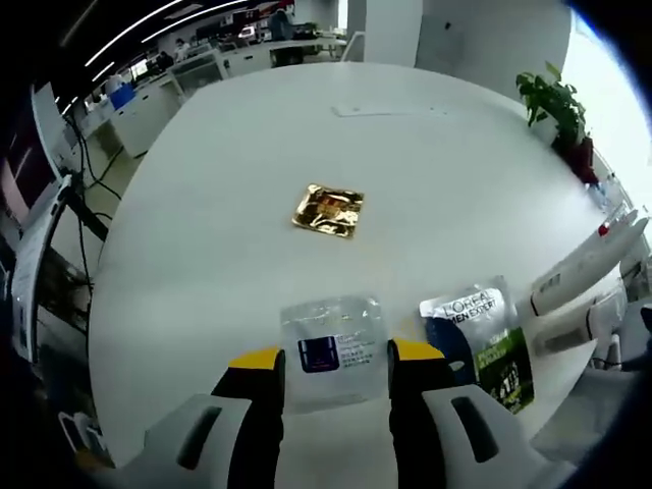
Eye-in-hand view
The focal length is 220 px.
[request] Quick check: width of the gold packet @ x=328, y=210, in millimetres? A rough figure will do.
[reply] About 65mm.
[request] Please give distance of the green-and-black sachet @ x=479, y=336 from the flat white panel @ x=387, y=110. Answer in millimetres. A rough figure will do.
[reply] About 423mm.
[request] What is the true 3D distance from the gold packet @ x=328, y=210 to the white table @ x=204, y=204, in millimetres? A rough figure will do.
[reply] About 161mm.
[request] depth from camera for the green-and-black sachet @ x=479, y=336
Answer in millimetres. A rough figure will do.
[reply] About 149mm.
